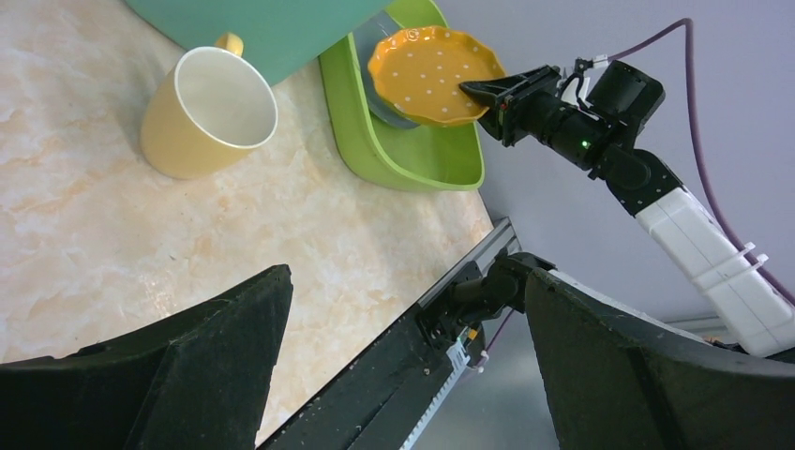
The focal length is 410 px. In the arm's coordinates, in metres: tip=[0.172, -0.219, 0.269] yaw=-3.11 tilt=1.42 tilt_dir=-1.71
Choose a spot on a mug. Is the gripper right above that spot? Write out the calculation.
Mug: pixel (211, 112)
Going straight down, the gripper lands at: (150, 353)
Error right in the picture ~ -0.018 m, after correcting for the viewing angle (in raw pixels, the point is right of the landing spot)
Error up in the picture ~ 0.199 m
Picture right, in the arm's axes = (cos(yaw), sin(yaw)) = (cos(-3.11), sin(-3.11)) = (-1.000, -0.032)
Picture up, in the arm's axes = (-sin(yaw), cos(yaw)) = (0.032, -1.000)
Move = error right * picture right + error up * picture up = -0.018 * (-1.000, -0.032) + 0.199 * (0.032, -1.000) = (0.024, -0.198) m
Target = tip + move = (0.172, -0.219) + (0.024, -0.198) = (0.196, -0.417) m
Distance to move = sqrt(0.024**2 + (-0.198)**2) = 0.199 m
Lined up (within 0.02 m)? 0.199 >= 0.02, so no
